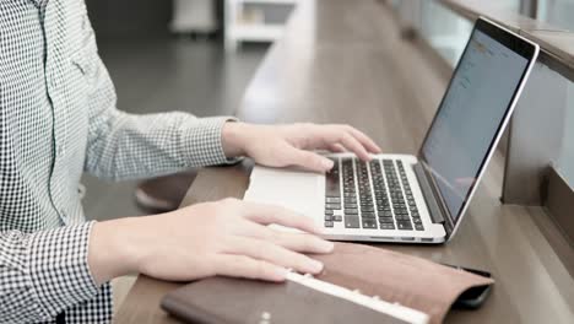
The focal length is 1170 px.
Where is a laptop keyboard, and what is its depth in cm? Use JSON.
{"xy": [371, 195], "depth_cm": 135.8}
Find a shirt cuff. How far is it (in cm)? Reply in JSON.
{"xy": [60, 268], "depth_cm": 114.6}
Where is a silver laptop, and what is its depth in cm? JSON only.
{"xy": [421, 176], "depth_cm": 144.2}
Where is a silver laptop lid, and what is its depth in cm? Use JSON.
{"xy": [475, 114], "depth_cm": 132.2}
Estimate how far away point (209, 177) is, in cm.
149.0
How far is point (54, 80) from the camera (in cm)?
146.0
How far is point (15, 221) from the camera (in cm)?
139.4
